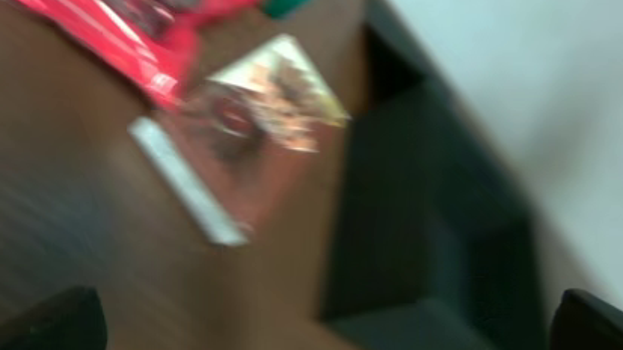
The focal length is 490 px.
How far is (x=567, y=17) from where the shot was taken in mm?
611

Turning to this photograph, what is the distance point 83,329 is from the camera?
0.093m

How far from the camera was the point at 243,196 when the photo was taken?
0.257m

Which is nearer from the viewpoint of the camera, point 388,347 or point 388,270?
point 388,270

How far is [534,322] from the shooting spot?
0.404m

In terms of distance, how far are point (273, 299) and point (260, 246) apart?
0.031 meters

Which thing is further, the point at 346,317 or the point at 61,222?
the point at 346,317

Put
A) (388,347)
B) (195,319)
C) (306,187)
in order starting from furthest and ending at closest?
(306,187) > (388,347) > (195,319)

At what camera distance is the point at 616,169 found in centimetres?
76.5

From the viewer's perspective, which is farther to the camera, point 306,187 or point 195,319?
point 306,187

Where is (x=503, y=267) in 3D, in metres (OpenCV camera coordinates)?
(0.178, 0.086, 0.456)

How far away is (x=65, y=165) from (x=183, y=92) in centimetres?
8.6

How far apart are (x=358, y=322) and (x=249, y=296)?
6.8 centimetres

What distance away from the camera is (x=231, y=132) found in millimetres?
264

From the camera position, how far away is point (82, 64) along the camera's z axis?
9.41 inches

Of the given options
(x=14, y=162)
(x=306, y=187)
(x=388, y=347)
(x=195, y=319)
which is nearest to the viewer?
(x=14, y=162)

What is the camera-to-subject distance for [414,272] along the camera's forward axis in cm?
27.6

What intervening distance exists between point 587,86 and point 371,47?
0.364 metres

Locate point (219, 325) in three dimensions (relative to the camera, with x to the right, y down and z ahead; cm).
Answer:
(-4.6, 7.5, 25.2)

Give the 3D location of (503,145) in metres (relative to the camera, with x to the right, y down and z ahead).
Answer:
(0.305, -0.047, 0.772)

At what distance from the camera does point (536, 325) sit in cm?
40.1

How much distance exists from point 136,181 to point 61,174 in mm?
36

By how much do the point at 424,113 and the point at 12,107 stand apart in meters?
0.248
